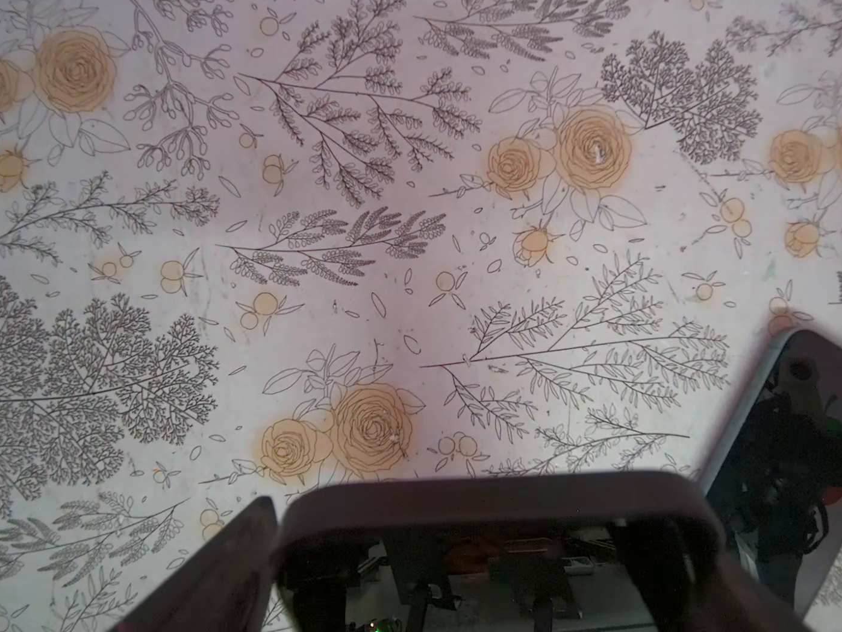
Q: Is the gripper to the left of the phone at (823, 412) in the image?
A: yes
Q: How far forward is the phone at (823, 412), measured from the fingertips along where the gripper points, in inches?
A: 3.2
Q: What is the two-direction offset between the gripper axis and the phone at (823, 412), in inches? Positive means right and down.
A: (6.7, 1.9)
